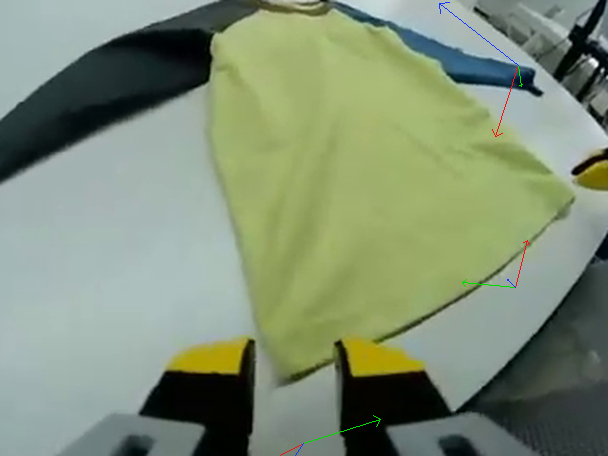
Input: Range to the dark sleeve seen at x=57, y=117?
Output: 19.7 centimetres.
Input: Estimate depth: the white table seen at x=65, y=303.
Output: 14.2 centimetres.
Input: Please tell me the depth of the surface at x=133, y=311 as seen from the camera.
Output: 15.1 centimetres.
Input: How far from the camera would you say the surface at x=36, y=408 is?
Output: 10.8 centimetres.
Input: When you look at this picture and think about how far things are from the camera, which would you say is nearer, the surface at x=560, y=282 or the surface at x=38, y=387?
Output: The surface at x=38, y=387.
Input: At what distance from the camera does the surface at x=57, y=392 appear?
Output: 11.7 centimetres.
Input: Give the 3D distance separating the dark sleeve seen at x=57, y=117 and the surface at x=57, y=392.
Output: 19.2 centimetres.
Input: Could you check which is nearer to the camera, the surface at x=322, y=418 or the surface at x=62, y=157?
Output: The surface at x=322, y=418.
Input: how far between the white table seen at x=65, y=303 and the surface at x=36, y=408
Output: 5.9 centimetres.
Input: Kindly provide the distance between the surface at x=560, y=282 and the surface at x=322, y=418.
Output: 22.7 centimetres.
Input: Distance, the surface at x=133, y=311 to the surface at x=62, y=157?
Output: 12.5 centimetres.
